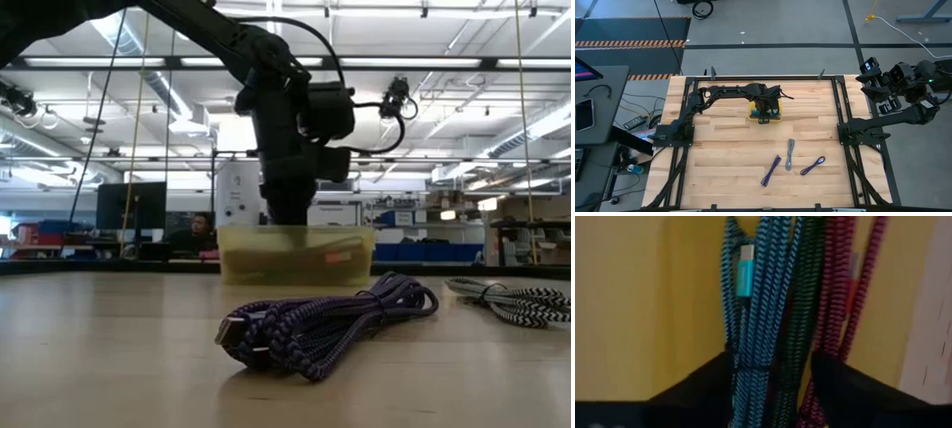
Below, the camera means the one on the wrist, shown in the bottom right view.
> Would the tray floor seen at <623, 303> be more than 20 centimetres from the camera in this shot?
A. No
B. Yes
A
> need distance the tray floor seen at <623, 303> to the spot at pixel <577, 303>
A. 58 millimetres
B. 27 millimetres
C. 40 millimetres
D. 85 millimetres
B
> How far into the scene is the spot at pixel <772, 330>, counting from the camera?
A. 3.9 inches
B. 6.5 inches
A
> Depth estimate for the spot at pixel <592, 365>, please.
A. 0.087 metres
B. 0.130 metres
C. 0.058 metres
B
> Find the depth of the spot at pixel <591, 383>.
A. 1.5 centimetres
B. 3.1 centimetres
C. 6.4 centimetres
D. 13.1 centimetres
D
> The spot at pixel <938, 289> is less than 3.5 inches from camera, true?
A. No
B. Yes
A
